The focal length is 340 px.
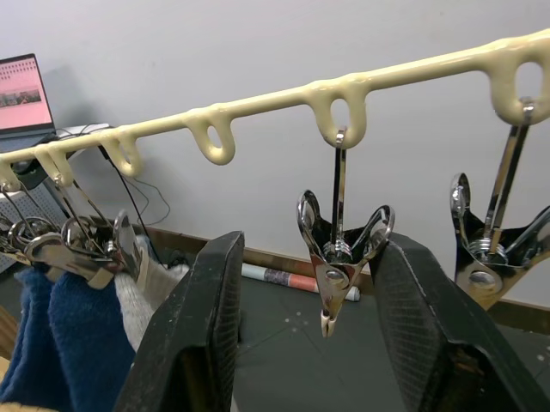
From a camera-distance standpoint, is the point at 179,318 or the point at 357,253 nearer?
the point at 179,318

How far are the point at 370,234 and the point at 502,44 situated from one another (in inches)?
2.16

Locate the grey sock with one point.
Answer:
(141,296)

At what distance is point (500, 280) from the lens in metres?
0.097

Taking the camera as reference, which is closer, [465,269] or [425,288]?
[425,288]

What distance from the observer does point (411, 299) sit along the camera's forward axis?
7.2 centimetres

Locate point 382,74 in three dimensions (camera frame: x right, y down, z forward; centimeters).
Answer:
(2.8, -3.3, 8.6)

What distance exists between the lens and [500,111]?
0.084 meters

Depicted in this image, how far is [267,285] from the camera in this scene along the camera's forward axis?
107.9 centimetres

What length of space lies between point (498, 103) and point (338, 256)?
0.191 feet

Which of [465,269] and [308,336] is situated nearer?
[465,269]

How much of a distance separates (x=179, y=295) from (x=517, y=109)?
91 millimetres

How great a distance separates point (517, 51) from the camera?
0.247 feet

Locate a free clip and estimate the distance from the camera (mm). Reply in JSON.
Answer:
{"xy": [337, 270], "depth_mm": 102}

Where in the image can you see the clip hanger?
(344,93)

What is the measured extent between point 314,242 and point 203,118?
5.3 centimetres

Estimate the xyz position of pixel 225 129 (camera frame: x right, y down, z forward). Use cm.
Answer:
(-1.6, -2.4, 11.0)

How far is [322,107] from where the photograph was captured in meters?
0.095

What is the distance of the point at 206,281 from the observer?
73 millimetres

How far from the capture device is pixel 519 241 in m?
0.094
